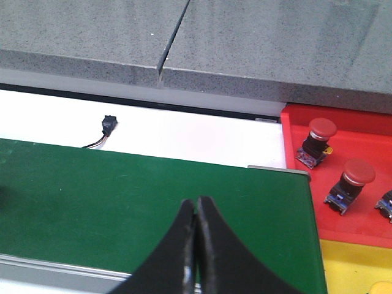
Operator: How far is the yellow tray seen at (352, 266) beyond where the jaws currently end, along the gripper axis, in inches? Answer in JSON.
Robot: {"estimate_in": 7.6}
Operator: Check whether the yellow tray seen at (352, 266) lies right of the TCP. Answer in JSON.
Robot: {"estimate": true}
